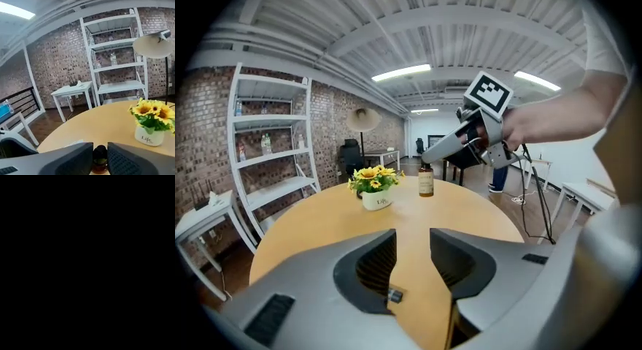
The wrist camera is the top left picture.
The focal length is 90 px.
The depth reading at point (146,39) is 0.29 m.
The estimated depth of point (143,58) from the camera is 1.33 m.
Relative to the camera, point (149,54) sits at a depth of 0.32 m.
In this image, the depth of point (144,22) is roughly 1.65 m.
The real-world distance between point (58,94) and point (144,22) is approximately 2.61 m.
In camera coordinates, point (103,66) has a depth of 2.21 m.
